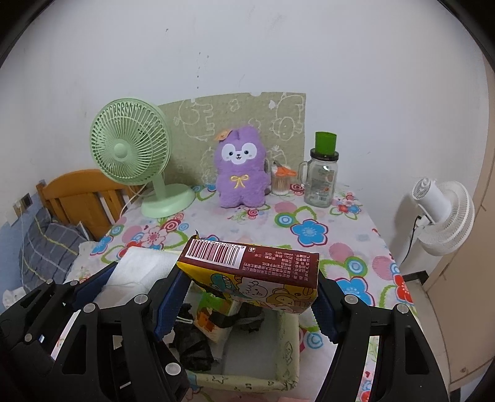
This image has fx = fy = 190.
**Question:** Which is longer when measured in real life, the green lid or the purple plush?
**Answer:** The purple plush.

**Question:** Which direction, right or left, gets the white cloth seen at (141,267) over to the yellow-brown cartoon tissue pack?
**Answer:** Right.

**Question:** Is the yellow-brown cartoon tissue pack a place that the green lid reaches by moving closer to the camera or farther from the camera?
**Answer:** Closer.

**Question:** Which way, left or right, should the white cloth seen at (141,267) be dragged across the image to reach the purple plush?
**Answer:** Right.

**Question:** From the camera's view, to reach the purple plush, which way must the green lid travel horizontally?
**Answer:** Left.

